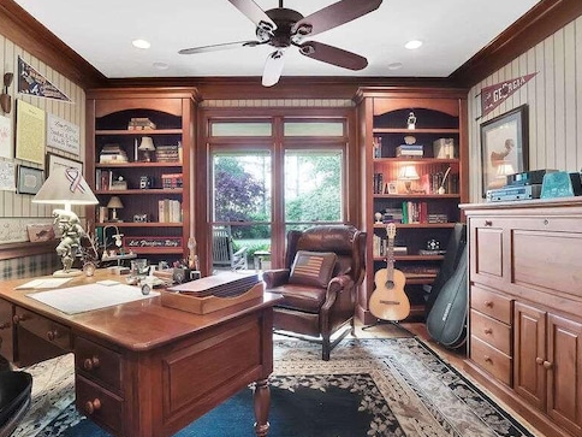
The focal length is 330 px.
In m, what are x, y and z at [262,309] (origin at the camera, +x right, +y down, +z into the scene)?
(-0.12, 0.39, 1.38)

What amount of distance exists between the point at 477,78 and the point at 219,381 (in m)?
3.73

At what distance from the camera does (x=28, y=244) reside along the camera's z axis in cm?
259

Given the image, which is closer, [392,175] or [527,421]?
[527,421]

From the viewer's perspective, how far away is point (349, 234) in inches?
120

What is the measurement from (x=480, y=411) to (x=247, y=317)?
1.54 meters

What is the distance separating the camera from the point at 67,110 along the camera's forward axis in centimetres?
319

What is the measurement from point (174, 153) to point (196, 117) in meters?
0.49

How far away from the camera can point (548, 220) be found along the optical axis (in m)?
1.65

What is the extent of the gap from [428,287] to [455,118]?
1.92m

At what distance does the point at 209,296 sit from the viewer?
1.17m

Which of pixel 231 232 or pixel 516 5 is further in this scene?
pixel 231 232

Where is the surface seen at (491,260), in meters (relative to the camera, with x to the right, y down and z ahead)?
(1.25, 0.26, 2.06)

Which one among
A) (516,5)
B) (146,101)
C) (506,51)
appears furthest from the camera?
(146,101)

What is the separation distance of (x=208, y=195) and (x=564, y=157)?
3.29 m

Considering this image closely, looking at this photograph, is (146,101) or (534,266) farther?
(146,101)

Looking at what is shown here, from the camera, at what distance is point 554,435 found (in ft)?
5.18

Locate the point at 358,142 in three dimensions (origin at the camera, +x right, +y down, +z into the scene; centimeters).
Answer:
(77, -87, 377)

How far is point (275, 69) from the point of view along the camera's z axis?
2.37 meters

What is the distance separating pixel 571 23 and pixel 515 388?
2473mm

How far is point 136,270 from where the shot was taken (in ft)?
6.16

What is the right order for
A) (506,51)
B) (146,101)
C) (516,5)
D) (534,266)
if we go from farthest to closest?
(146,101) > (506,51) > (516,5) > (534,266)

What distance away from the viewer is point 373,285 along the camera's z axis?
3.49 metres
